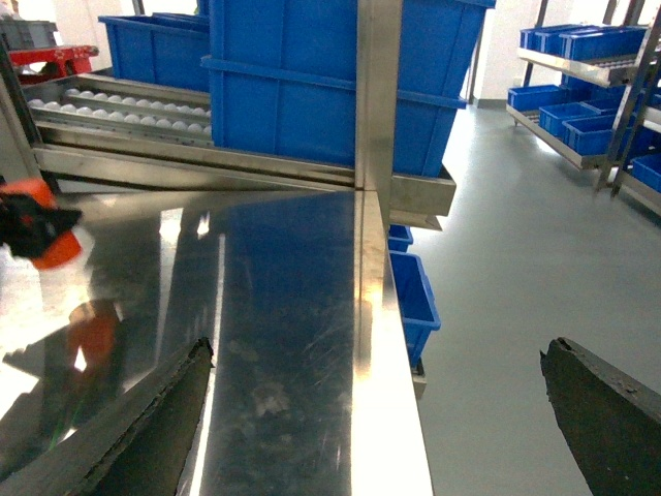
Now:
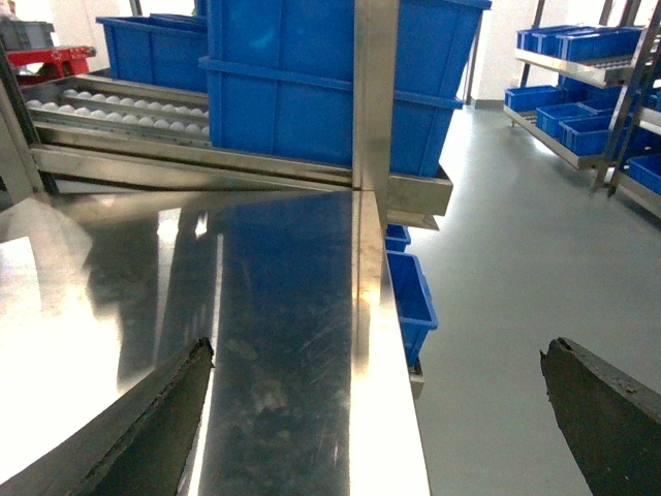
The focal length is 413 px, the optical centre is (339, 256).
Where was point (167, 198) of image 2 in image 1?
[169, 198]
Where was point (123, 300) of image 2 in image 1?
[124, 300]
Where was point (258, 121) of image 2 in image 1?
[260, 120]
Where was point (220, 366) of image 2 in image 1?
[221, 368]
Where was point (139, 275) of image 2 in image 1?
[141, 275]
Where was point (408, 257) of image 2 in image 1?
[411, 258]
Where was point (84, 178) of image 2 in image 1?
[85, 177]
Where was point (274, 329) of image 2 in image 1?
[276, 330]
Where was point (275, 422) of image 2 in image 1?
[276, 425]
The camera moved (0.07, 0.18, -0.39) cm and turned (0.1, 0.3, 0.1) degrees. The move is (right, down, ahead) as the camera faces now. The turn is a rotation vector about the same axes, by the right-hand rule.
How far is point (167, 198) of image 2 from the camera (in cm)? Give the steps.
Same point in image 1: (169, 198)
Lens distortion: small
Corrected for the turn = (169, 198) rotated by (-0.1, -0.3, -0.1) degrees = (166, 199)
Parallax in x = 166 - 167 = -1 px, too small to triangulate
Depth ≈ 71.6 cm
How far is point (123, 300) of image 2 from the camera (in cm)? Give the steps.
Same point in image 1: (124, 300)
Lens distortion: small
Corrected for the turn = (124, 300) rotated by (-0.1, -0.3, -0.1) degrees = (121, 301)
Parallax in x = 121 - 123 = -2 px, too small to triangulate
Depth ≈ 45.8 cm
